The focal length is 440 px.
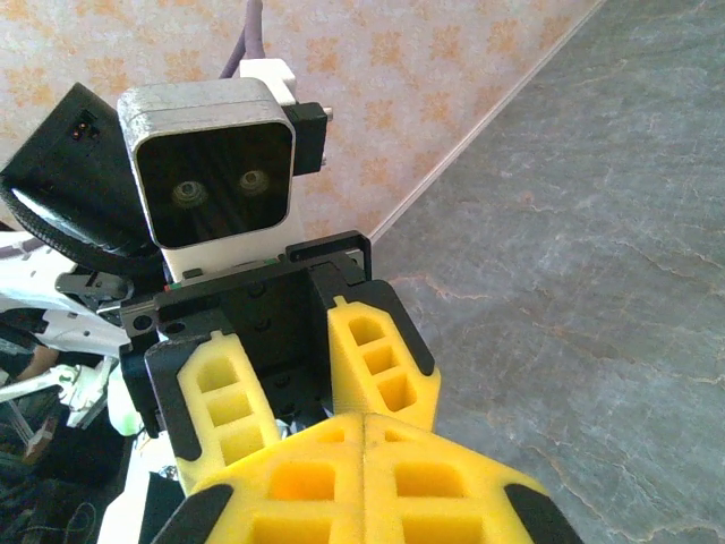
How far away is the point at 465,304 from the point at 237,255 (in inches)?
14.67

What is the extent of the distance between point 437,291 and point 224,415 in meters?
0.44

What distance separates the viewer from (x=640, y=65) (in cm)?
49.7

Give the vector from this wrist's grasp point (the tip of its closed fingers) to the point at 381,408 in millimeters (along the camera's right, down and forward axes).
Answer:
(4, 5, 33)

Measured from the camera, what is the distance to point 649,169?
42.0 centimetres

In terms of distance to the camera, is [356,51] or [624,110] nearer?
[624,110]

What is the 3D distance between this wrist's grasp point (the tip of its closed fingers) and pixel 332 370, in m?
0.06

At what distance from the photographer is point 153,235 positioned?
0.416 ft

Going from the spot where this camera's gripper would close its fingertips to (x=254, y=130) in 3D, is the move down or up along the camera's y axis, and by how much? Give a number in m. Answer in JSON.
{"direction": "up", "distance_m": 0.071}

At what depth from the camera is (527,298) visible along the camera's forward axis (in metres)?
0.44

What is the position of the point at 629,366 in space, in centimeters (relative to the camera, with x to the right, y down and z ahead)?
(20.6, 7.7, 34.5)

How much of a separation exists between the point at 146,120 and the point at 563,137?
0.52 m

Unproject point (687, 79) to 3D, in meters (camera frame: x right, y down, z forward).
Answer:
(0.322, -0.190, 0.442)

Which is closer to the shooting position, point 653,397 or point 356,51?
point 653,397

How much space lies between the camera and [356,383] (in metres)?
0.13

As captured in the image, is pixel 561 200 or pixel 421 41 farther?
pixel 421 41

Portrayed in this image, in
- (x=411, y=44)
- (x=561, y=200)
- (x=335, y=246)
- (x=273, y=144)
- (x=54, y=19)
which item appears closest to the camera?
(x=273, y=144)

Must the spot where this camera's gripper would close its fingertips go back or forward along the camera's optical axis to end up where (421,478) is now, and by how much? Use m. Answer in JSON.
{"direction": "back", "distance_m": 0.021}

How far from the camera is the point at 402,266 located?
61.3cm

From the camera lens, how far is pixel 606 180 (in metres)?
0.45

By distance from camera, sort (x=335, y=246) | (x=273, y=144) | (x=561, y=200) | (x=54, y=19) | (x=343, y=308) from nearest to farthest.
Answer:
1. (x=273, y=144)
2. (x=343, y=308)
3. (x=335, y=246)
4. (x=561, y=200)
5. (x=54, y=19)

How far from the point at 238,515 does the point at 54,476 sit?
3.68 m

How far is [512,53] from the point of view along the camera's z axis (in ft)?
2.29

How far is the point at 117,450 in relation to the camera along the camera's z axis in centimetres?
308.3

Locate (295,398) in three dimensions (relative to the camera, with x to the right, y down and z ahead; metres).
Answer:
(-0.028, 0.050, 0.171)

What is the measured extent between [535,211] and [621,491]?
11.40 inches

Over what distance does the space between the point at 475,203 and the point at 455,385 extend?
0.24 metres
